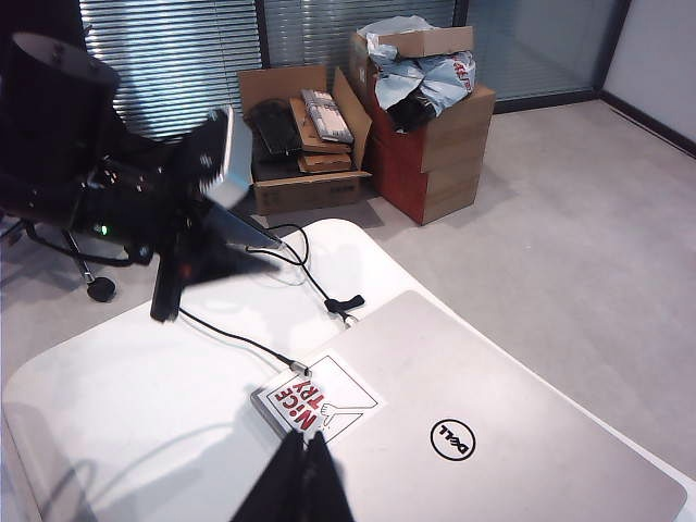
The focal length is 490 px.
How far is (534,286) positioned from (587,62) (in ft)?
5.62

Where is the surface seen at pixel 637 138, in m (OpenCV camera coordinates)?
(1.398, -0.596, 2.452)

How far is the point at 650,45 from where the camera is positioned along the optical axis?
2.45 m

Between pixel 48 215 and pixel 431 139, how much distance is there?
1.44m

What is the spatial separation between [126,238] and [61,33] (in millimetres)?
1330

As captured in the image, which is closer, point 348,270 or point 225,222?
point 225,222

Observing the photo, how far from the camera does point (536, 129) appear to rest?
2529 mm

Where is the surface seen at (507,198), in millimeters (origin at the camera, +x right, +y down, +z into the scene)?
(628, -251, 2036)

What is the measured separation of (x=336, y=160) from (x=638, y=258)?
113.9 cm

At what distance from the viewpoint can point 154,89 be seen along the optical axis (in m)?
2.08

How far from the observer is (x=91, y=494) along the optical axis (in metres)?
0.42

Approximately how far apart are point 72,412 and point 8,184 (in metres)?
0.27

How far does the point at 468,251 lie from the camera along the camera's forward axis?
1770mm

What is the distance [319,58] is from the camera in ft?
7.34

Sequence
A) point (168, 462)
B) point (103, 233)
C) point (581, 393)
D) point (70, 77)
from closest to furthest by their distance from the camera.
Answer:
point (70, 77) → point (103, 233) → point (168, 462) → point (581, 393)

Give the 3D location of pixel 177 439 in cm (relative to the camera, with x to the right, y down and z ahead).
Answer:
(-16.5, 16.9, 46.4)

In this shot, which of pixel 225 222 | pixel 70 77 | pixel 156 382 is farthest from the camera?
pixel 156 382

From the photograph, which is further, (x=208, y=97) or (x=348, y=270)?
(x=208, y=97)

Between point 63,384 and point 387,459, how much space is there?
1.108 ft

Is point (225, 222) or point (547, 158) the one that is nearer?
point (225, 222)

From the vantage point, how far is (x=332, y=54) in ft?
7.37

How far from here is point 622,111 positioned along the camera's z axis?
268.6 centimetres

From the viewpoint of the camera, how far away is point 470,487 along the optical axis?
41.5 centimetres
